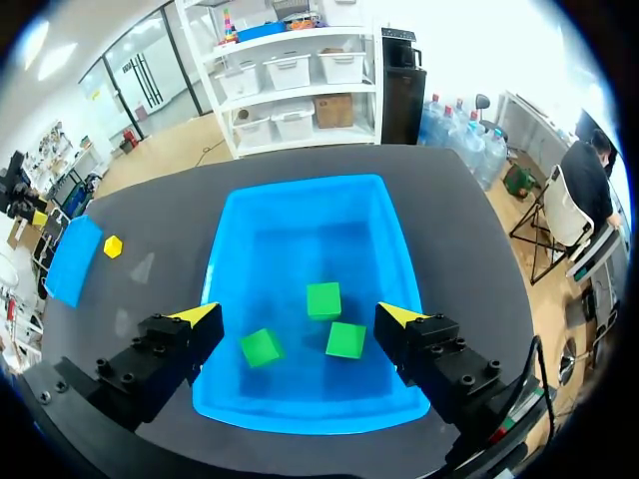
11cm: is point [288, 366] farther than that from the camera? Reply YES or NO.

YES.

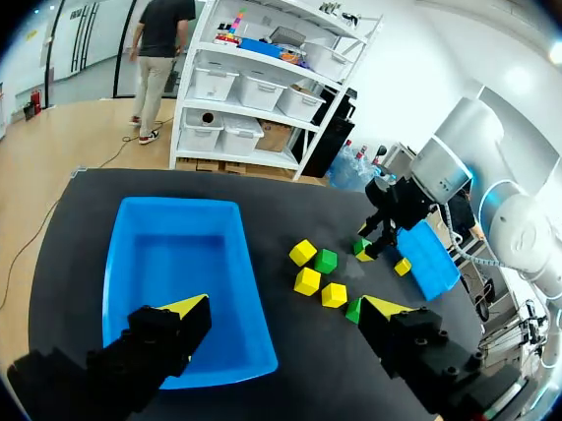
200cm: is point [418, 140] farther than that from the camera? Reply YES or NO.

YES.

